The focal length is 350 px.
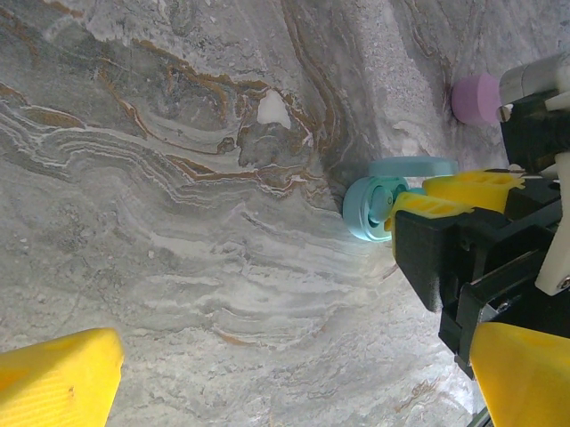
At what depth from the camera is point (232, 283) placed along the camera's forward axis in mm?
163

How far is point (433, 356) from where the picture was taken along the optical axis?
311 millimetres

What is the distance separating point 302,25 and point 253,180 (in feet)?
0.289

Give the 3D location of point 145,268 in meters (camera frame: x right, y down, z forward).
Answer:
(-0.056, 0.021, 0.136)

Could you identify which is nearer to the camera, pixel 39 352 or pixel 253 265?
pixel 39 352

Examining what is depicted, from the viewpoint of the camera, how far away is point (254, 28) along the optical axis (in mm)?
163

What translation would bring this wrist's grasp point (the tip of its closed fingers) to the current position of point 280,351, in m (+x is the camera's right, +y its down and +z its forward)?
(-0.006, 0.039, 0.093)

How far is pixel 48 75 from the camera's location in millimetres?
111

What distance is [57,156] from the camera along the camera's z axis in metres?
0.114

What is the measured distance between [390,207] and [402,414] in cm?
18.4

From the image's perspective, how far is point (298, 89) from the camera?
0.184 meters

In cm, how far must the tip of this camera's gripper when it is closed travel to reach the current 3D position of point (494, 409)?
5.1

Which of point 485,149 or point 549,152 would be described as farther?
point 485,149

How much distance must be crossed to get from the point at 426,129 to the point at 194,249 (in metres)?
0.214

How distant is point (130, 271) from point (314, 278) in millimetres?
103

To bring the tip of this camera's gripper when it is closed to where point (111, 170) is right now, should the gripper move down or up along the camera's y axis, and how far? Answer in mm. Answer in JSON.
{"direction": "up", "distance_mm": 51}

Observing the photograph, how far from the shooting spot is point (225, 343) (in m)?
0.162

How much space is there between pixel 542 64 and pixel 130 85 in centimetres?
13.8

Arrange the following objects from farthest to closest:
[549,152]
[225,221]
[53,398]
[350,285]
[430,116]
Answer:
[430,116] > [350,285] > [225,221] > [549,152] > [53,398]

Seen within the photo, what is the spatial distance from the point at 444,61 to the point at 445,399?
12.35 inches

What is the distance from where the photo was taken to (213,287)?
15.7cm

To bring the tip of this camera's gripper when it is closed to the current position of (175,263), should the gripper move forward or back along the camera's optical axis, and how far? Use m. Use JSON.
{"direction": "forward", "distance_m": 0.051}

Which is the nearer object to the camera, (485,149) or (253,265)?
(253,265)

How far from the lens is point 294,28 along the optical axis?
0.588 feet

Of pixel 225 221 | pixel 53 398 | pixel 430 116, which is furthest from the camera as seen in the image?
pixel 430 116

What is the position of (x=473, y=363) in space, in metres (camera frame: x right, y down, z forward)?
(0.050, 0.040, 0.093)

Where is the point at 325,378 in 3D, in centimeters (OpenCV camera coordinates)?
(2.2, 10.1, 21.2)
